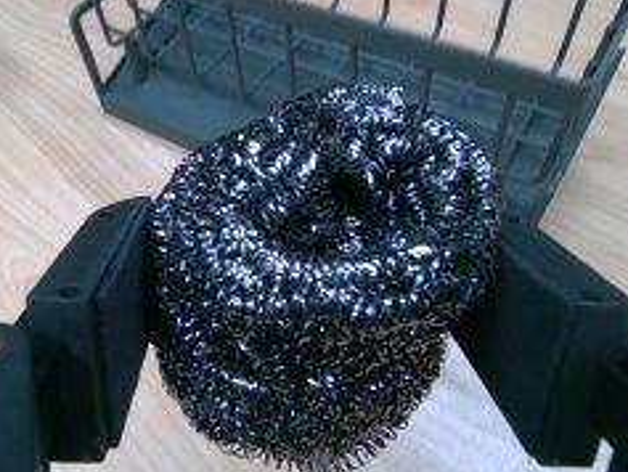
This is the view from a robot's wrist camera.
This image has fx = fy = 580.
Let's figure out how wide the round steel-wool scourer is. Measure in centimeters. 4.7
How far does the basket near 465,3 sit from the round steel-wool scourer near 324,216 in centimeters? 32.1
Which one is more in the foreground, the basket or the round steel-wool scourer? round steel-wool scourer
